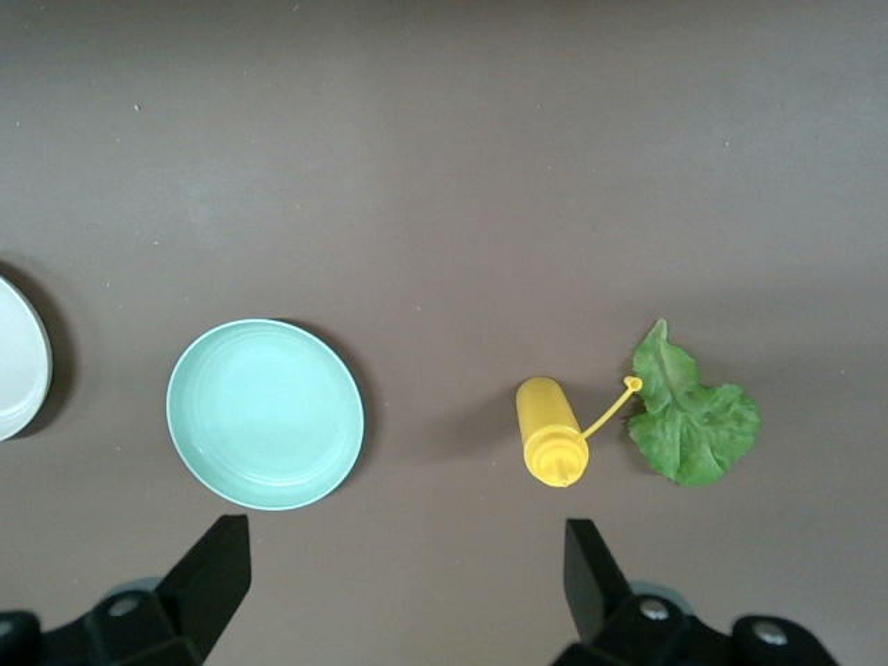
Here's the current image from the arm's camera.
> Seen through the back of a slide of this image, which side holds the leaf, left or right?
Left
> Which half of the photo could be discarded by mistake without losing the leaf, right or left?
Left
